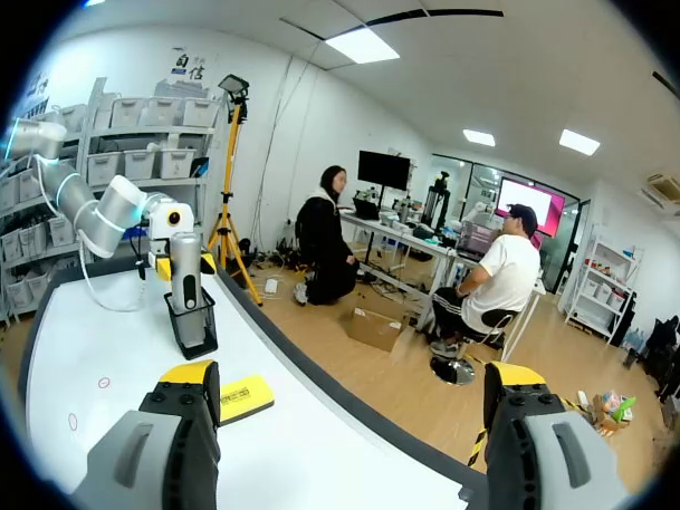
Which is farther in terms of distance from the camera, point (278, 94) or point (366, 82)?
point (366, 82)

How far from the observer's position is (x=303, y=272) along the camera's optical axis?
2.647m

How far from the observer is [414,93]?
113.30 inches

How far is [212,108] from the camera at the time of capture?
1.375 meters

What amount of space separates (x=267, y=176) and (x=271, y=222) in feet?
1.918

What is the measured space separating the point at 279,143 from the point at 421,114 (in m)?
2.795

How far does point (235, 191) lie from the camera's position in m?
2.403

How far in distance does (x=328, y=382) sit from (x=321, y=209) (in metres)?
1.534

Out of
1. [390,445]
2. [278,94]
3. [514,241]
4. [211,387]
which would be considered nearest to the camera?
[211,387]

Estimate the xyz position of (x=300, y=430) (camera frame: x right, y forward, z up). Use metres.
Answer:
(-0.056, 0.250, -0.235)

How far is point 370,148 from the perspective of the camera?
12.258 ft

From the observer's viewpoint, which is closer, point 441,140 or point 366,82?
point 366,82

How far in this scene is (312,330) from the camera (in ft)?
5.583

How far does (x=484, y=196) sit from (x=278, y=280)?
4.920 metres

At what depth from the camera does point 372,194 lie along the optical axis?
2.808 metres

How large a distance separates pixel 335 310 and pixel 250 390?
5.803 ft

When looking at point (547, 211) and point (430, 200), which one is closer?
point (547, 211)

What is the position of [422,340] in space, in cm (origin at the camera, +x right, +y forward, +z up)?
(67.8, 176.6, -70.7)

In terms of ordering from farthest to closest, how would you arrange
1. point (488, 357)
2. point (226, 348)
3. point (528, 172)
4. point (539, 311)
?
point (528, 172) → point (539, 311) → point (488, 357) → point (226, 348)

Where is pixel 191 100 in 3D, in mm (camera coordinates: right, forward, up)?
(-1113, 1203, 1147)

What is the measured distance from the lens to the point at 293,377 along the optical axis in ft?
1.124

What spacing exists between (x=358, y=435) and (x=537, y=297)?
1652mm

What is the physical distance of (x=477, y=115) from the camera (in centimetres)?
284.6
